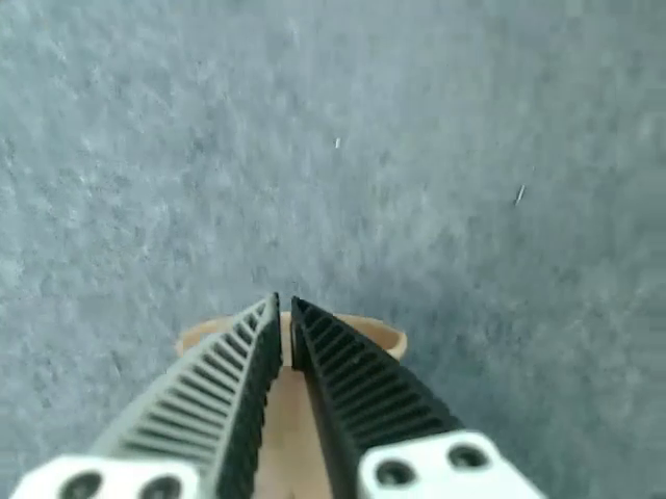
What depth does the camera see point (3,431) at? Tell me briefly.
The distance from the camera to point (3,431) is 0.180 m.
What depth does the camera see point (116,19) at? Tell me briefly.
The distance from the camera to point (116,19) is 0.197 m.
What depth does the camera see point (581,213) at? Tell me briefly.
The distance from the camera to point (581,213) is 0.202 m.
